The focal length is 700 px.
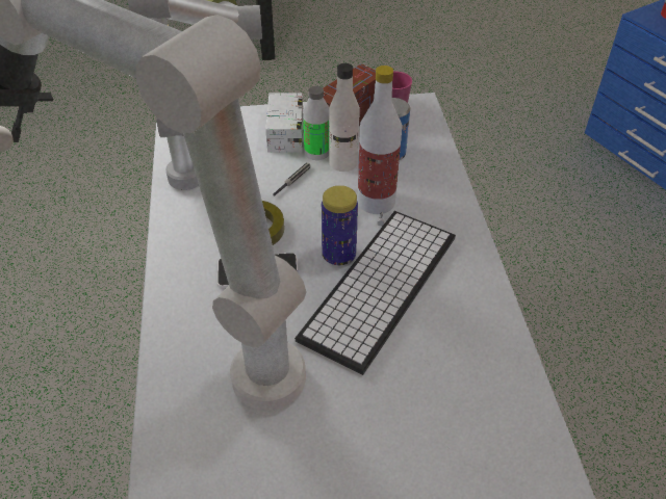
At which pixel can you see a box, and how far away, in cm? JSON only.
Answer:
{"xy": [284, 123], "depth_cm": 148.8}

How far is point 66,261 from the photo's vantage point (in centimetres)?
221.1

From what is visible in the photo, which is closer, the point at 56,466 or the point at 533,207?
the point at 56,466

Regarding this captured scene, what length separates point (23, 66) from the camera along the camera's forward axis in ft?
3.332

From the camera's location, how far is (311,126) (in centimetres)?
143.8

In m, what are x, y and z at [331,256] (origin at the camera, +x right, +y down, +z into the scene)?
(-0.003, 0.012, 1.272)

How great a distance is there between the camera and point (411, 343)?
1.172m

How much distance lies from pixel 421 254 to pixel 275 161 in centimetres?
40.4

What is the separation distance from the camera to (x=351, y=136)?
1414 mm

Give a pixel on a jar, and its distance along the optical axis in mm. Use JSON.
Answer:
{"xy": [339, 225], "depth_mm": 1210}

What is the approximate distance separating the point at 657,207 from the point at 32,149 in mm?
2226

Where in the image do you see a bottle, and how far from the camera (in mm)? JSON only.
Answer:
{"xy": [343, 123], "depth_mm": 1385}

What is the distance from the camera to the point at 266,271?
2.990 ft

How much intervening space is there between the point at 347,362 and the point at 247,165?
0.441 m

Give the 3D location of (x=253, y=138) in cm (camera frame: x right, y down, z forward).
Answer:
(-17.5, -24.4, 155.2)

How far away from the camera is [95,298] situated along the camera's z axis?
2107 mm

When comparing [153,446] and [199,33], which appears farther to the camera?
[153,446]

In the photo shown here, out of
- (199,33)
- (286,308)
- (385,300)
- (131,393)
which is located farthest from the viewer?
(131,393)

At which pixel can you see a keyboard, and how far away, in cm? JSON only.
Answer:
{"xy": [376, 292], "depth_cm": 122.6}

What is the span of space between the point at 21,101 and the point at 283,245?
50.8cm

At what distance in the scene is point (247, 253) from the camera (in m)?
0.876
